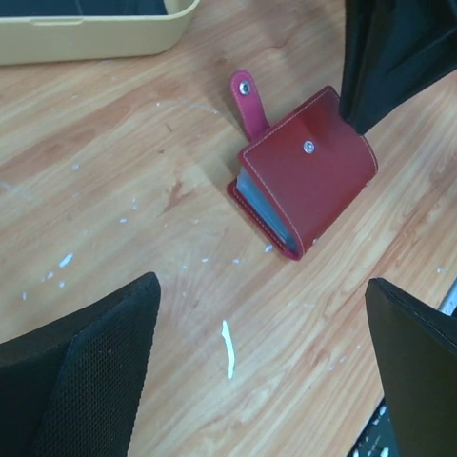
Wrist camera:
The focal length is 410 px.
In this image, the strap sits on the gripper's left.
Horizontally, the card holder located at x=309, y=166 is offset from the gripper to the right.
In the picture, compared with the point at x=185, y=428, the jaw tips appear higher.
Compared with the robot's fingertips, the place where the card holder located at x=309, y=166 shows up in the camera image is higher.
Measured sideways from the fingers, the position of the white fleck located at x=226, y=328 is 2.4 centimetres to the left.
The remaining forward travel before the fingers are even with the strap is 17.4 centimetres.
